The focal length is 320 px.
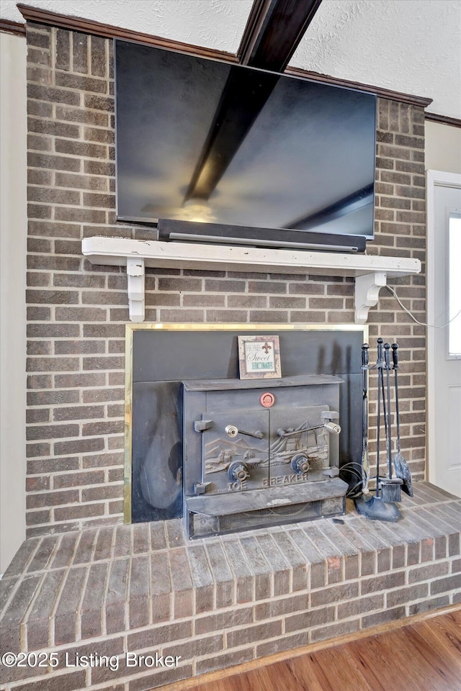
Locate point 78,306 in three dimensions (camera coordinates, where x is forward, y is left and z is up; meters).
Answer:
(1.39, 0.66, 0.17)

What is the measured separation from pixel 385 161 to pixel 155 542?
222cm

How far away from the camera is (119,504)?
4.72ft

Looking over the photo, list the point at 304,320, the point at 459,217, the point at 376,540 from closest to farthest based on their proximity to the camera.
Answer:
the point at 376,540, the point at 304,320, the point at 459,217

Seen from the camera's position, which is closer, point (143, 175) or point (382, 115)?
point (143, 175)

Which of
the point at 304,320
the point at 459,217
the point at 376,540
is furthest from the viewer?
the point at 459,217

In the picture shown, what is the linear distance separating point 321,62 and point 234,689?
2.60 meters

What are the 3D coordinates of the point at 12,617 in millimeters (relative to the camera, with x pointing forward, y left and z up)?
(969, 662, -829)

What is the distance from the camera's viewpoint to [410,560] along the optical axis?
4.30 feet

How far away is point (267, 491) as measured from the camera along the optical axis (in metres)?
1.41

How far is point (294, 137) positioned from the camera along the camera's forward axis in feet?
4.95

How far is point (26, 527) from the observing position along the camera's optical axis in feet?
4.40

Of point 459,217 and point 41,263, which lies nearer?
point 41,263

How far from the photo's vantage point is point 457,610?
4.53 feet

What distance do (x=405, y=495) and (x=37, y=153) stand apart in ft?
7.79

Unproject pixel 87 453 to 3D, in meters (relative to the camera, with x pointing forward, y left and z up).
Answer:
(1.41, 0.63, -0.48)

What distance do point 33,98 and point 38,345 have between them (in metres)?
1.03

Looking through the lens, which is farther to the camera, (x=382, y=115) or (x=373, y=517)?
(x=382, y=115)

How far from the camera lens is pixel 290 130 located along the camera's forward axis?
150 cm

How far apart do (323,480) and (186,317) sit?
100 cm

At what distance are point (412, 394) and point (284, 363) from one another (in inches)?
32.6

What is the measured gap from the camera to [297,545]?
128 centimetres

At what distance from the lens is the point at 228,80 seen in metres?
1.42
